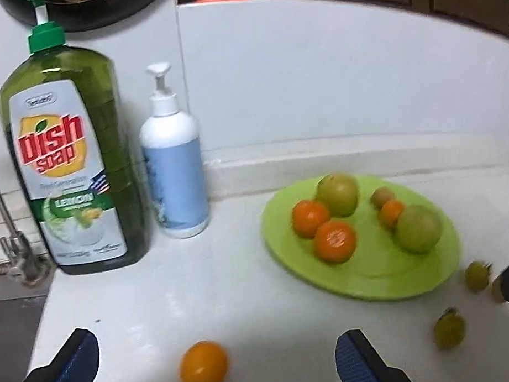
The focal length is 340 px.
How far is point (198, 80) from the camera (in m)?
0.366
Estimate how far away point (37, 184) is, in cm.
27.4
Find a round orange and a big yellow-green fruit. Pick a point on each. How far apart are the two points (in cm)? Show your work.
Round orange: pixel (200, 371), depth: about 21.3 cm
Big yellow-green fruit: pixel (339, 189), depth: about 35.3 cm
Gap in the image plane: about 20.4 cm
Depth gap = 35.3 - 21.3 = 14.0 cm
Straight-line distance = sqrt(gap in the image plane^2 + depth gap^2) = sqrt(20.4^2 + 14.0^2) = 24.7 cm
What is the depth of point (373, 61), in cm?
37.3
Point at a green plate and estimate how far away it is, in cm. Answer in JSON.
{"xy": [382, 271], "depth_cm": 29.8}
